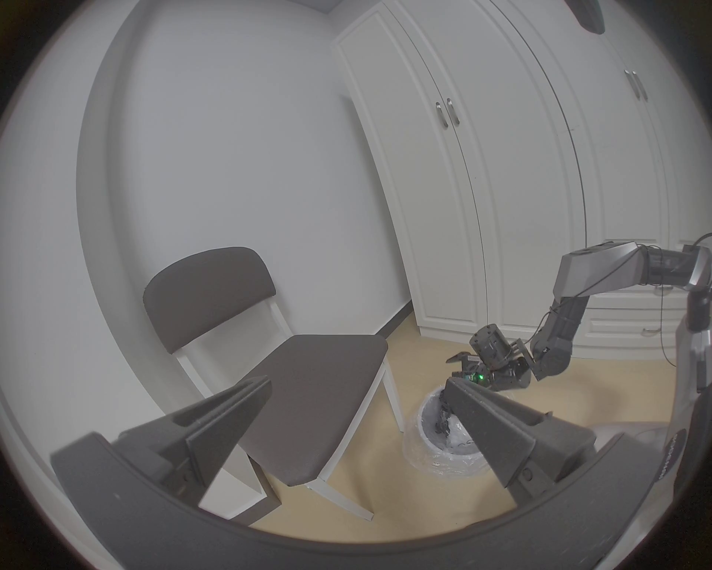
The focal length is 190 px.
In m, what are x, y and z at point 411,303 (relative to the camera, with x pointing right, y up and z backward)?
(0.422, -0.142, -1.441)

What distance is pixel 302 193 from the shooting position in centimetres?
80.6

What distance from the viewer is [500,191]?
53.8 cm

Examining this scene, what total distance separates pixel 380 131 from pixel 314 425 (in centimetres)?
106.0

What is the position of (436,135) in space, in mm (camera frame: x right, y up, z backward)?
(310, 580, -589)

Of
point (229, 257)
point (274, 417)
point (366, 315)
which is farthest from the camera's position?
point (366, 315)

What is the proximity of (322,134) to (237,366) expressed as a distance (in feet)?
3.826

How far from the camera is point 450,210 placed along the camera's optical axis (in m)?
0.703

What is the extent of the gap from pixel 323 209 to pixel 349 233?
199mm

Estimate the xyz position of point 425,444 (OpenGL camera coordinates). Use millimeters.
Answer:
(160, -369, -350)

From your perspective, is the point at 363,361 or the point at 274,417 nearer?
the point at 274,417

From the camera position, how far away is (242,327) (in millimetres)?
636

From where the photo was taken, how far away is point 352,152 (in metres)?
1.010

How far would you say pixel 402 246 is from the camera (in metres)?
0.937

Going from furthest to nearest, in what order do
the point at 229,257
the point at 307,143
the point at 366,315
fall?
the point at 366,315
the point at 307,143
the point at 229,257

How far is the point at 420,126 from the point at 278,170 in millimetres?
620

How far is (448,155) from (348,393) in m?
0.838

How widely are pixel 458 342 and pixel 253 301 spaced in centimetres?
100.6

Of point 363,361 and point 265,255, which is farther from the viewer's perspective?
point 265,255

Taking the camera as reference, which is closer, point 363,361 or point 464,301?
point 363,361

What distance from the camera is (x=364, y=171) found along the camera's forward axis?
3.550 feet

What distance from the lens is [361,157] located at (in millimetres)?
1061

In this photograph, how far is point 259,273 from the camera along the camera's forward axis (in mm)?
588
